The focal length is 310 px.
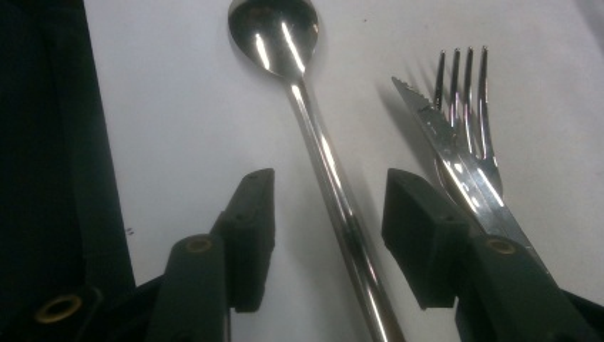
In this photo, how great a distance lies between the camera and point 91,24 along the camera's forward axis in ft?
0.450

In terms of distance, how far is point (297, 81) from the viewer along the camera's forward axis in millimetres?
132

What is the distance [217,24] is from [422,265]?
126mm

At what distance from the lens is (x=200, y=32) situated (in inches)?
5.37

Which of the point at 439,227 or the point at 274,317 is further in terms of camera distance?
the point at 274,317

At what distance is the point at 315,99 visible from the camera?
0.131 meters

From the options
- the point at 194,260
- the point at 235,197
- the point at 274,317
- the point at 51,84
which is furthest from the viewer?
the point at 51,84

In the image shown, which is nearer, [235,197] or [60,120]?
[235,197]

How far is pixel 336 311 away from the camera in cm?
11.7

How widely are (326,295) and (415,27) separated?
0.390 ft

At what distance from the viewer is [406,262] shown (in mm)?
83

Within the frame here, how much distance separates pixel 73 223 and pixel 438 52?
0.169 m

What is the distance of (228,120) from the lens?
0.130m

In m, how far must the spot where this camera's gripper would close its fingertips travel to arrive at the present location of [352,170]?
0.019

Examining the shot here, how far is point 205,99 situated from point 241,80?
17 mm

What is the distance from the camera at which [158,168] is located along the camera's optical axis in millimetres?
126

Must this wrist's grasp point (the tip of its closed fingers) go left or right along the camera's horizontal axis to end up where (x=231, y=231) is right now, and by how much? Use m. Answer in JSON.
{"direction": "left", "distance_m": 0.025}

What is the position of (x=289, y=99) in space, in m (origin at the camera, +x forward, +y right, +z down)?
(0.131, -0.005, -0.030)

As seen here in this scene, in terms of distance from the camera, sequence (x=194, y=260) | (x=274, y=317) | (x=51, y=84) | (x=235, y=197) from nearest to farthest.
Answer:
(x=194, y=260) < (x=235, y=197) < (x=274, y=317) < (x=51, y=84)

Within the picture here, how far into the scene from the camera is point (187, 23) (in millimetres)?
137

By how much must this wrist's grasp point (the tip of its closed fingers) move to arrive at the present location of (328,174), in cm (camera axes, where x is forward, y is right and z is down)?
(1.3, 0.2, -0.5)

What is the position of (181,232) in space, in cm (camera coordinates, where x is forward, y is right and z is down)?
(12.2, -4.7, 2.4)

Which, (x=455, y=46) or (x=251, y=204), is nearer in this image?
(x=251, y=204)

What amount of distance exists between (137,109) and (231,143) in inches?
1.71

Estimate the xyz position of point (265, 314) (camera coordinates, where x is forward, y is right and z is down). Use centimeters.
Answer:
(11.7, -1.4, 5.4)

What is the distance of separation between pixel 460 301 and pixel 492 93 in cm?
9.9

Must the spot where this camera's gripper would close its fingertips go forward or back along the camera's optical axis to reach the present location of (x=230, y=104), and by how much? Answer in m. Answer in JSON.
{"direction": "forward", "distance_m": 0.018}
